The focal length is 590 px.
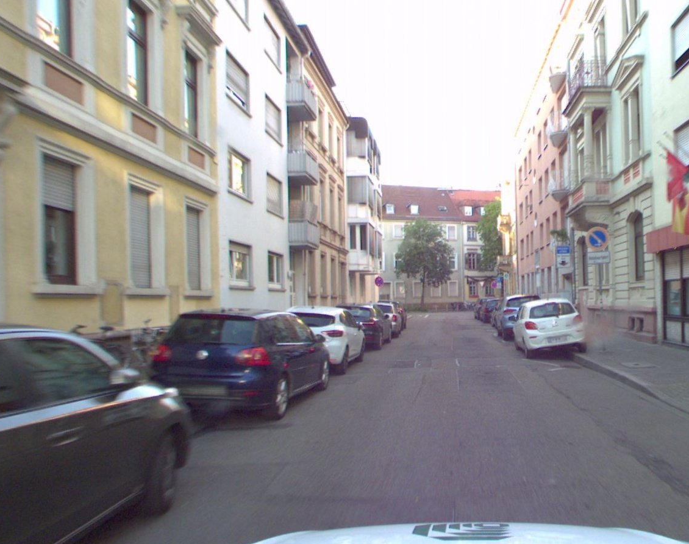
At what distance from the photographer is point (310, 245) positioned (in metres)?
23.9

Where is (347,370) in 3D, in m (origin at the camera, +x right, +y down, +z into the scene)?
(0.17, 2.18, 13.26)

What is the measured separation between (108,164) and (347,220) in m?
25.5

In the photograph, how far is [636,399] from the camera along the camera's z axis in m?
8.24

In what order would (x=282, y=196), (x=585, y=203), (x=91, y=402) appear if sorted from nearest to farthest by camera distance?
1. (x=91, y=402)
2. (x=585, y=203)
3. (x=282, y=196)

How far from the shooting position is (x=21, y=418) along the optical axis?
130 inches

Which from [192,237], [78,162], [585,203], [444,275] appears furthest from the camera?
[444,275]

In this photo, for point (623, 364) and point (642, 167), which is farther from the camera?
point (642, 167)

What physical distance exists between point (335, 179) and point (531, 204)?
14.2 metres

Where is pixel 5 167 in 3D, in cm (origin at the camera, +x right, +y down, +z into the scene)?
(-455, -140, 931)

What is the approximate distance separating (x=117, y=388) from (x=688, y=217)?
33.6 ft

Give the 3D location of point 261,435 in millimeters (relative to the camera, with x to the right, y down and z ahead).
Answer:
(-933, 1962, 7352)

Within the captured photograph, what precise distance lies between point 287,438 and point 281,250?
1581 cm

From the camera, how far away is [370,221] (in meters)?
37.1

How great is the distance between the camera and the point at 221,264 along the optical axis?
1682cm

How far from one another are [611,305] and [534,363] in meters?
7.39

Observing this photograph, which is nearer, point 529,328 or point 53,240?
point 53,240

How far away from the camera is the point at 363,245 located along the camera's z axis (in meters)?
39.6

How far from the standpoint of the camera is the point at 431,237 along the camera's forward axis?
232ft

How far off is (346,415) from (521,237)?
38.6 metres

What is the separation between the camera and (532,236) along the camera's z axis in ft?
128

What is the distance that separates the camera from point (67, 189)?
10903 millimetres
